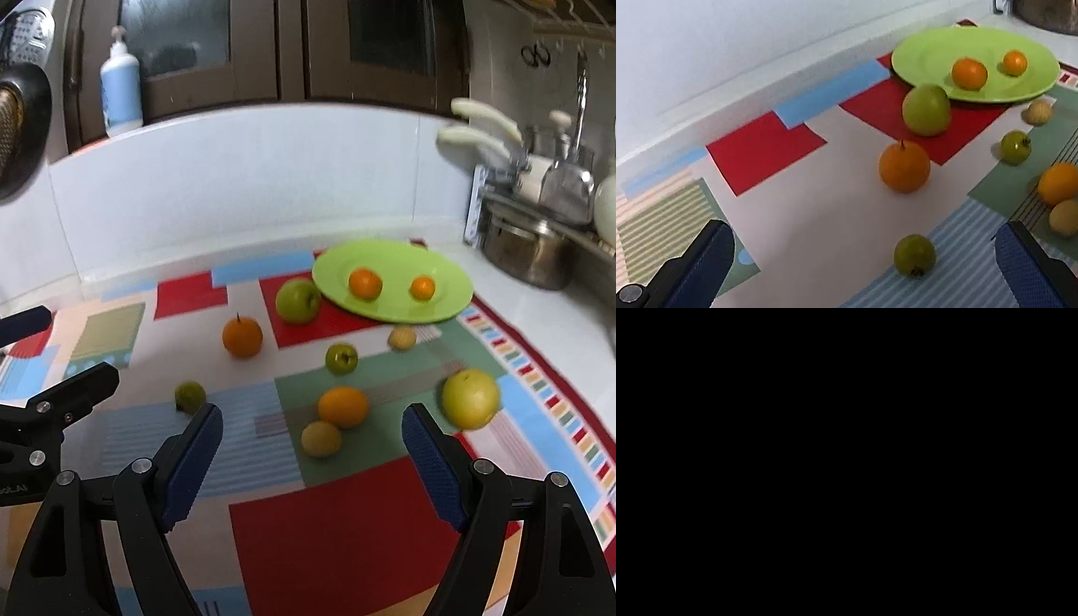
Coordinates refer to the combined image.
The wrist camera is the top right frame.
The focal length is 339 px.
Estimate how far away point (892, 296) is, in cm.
19.6
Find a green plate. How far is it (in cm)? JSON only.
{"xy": [924, 56], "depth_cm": 45.0}
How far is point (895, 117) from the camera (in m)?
0.357
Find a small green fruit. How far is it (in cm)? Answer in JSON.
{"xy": [914, 255], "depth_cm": 19.5}
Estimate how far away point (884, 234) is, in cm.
23.8
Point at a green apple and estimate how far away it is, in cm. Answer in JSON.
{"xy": [925, 109], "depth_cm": 30.1}
